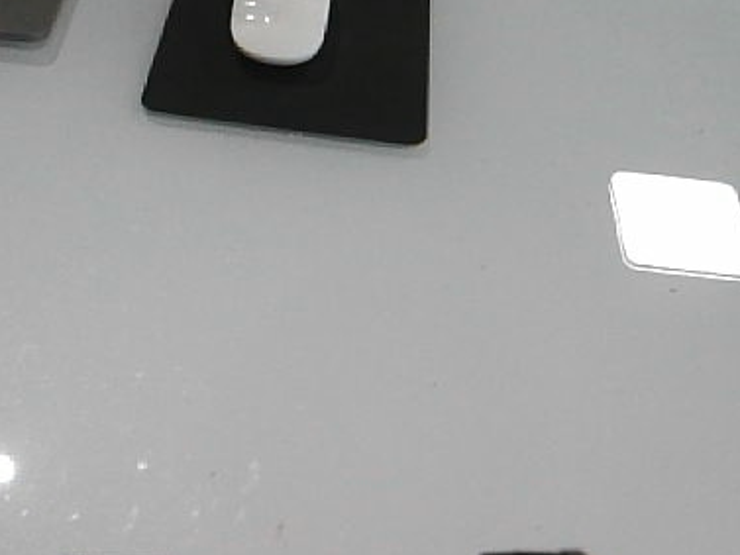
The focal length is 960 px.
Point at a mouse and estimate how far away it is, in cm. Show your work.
Position in the image: (279, 12)
Edge pixels: (234, 3), (327, 20)
Size in the image = sqrt((327 - 234)**2 + (20 - 3)**2) = 95 px
True size ~ 5.6 cm
Distance from the camera = focal length * true size / size in the image = 960 * 5.6 / 95 = 56.6 cm
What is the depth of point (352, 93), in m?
0.568
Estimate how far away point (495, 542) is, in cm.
39.6
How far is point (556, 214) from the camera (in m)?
0.523
